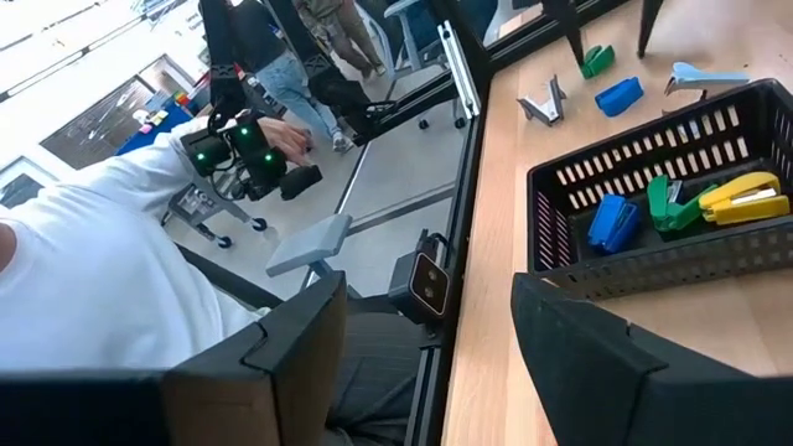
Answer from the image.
**Question:** What's the planar correction from the current tool axis to the black basket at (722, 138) in cm?
**Answer:** right: 20.1 / up: 1.6

**Question:** distance gripper fingertips→the staple remover at (747, 200) in cm?
**Answer:** 23.9

**Question:** How far forward until the jaws are level with the black basket in cm?
**Answer:** 16.4

